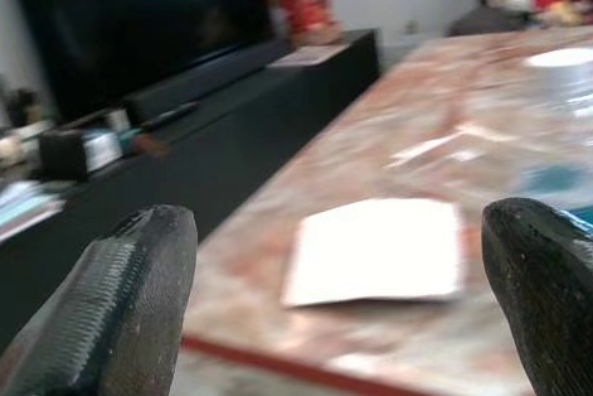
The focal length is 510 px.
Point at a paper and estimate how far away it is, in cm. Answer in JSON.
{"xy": [380, 247], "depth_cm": 35.1}
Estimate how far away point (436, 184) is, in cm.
44.7
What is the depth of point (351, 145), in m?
0.58
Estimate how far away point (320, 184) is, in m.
0.50
